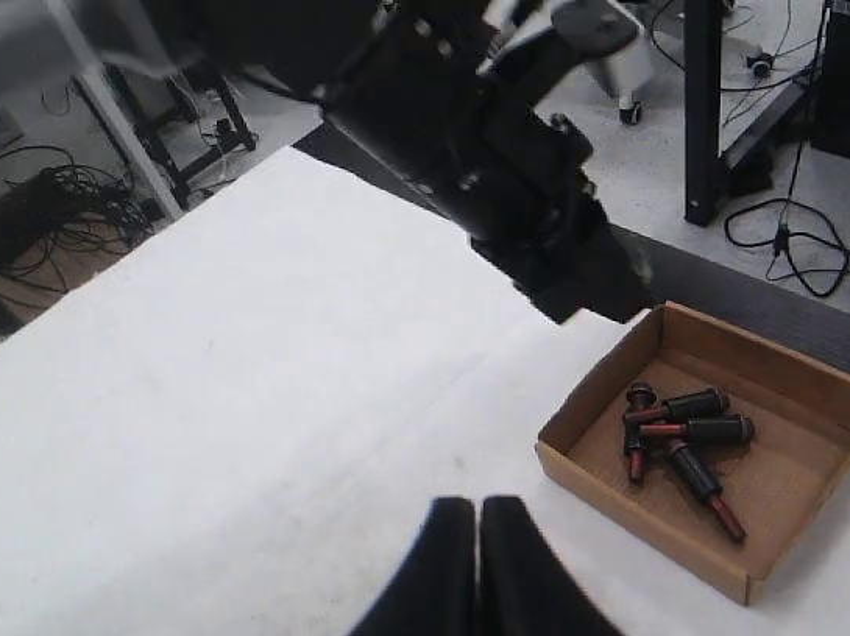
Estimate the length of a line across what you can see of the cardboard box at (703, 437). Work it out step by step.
Actual size ~ 16.0 cm
Endpoints: (638, 535), (768, 342)
Size in the image = sqrt((768 - 638)**2 + (535 - 342)**2) = 233 px
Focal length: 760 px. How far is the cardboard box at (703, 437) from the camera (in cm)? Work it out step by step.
Depth = focal length * actual size / size in the image = 760 * 16.0 / 233 = 52.2 cm
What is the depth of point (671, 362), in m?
0.57
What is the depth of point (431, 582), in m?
0.09
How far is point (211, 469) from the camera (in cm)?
59.2
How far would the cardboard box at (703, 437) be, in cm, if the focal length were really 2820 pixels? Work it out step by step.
Depth = focal length * actual size / size in the image = 2820 * 16.0 / 233 = 193.6 cm
